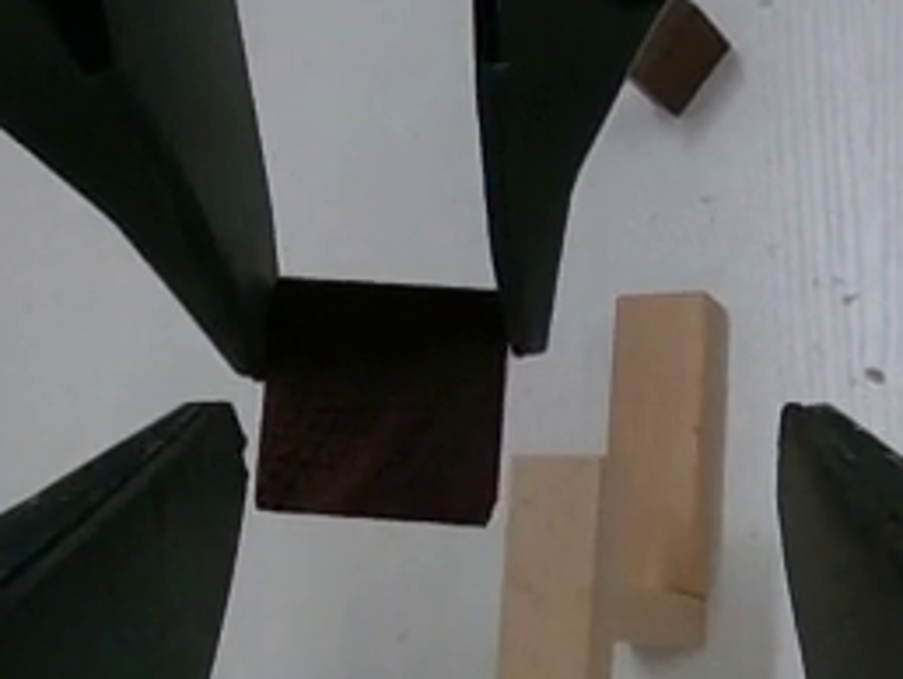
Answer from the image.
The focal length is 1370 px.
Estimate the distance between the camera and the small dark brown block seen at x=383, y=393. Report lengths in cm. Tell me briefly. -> Close to 17 cm.
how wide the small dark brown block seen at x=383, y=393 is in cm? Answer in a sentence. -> It measures about 3 cm.
